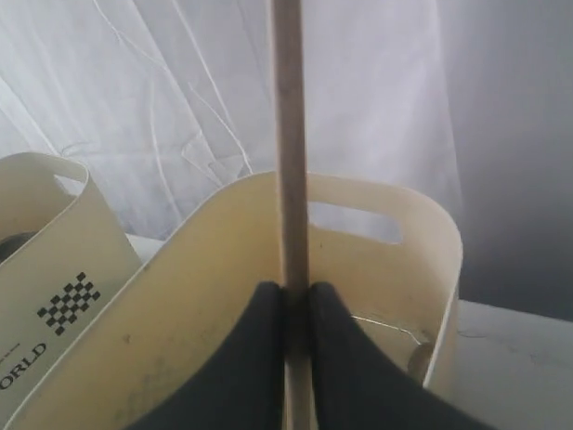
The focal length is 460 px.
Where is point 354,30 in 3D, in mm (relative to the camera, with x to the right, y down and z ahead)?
(52, -142, 345)

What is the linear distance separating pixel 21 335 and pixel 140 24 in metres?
0.294

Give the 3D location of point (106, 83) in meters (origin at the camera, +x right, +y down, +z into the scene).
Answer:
(-0.198, -0.146, 0.502)

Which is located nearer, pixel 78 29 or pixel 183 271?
pixel 183 271

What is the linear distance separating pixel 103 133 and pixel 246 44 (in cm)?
26.0

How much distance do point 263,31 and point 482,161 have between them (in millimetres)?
211

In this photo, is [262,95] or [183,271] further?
[262,95]

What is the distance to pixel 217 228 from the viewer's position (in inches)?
13.12

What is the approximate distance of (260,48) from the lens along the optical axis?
38.8 centimetres

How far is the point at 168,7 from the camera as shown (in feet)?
1.345

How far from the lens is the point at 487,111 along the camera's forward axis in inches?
13.64

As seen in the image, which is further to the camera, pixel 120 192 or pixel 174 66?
pixel 120 192

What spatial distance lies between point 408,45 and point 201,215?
198 mm

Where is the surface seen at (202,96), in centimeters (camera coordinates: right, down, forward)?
(-8.4, -12.0, 45.9)

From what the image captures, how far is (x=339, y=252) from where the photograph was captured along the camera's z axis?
371 mm

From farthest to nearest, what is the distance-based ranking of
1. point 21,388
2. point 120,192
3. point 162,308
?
point 120,192 → point 21,388 → point 162,308

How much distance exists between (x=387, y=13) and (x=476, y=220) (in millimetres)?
206

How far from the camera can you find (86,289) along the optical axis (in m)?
0.416

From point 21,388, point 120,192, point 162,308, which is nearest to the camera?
point 162,308

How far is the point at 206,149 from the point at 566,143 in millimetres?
344

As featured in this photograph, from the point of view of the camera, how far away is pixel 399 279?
35.9 centimetres

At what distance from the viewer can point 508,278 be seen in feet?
1.447

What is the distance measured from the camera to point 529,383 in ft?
1.105
